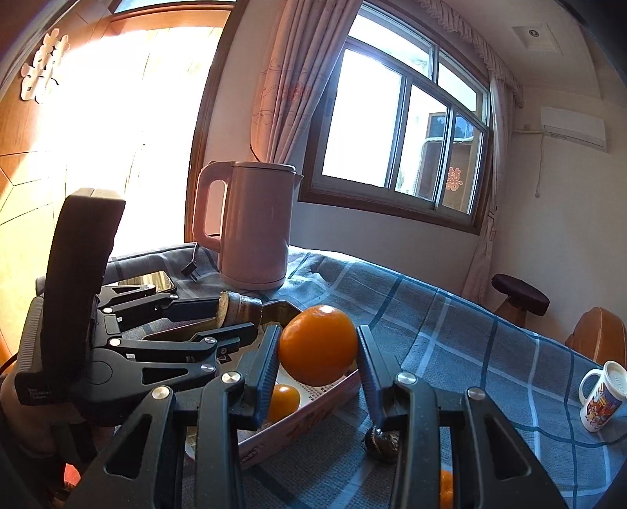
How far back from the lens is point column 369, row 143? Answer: Roughly 51.9 inches.
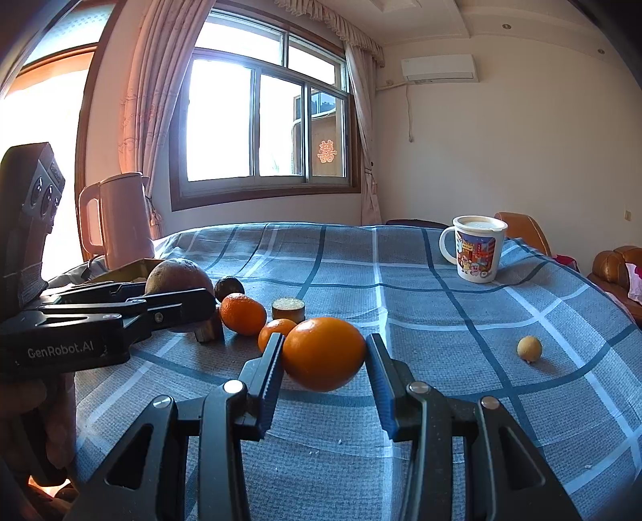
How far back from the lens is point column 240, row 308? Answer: Roughly 8.7 inches.
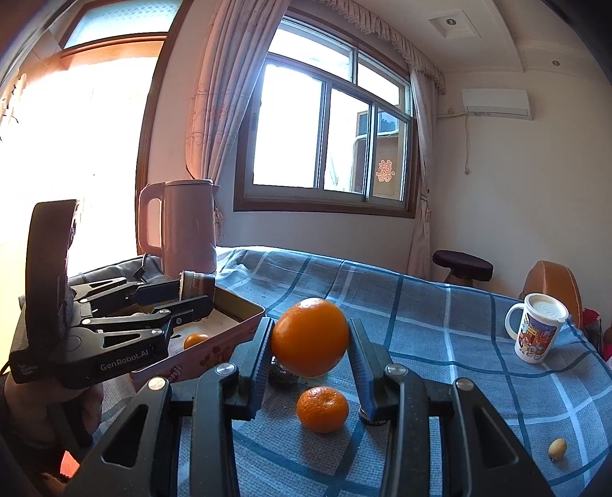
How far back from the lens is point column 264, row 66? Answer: Roughly 41.8 inches.
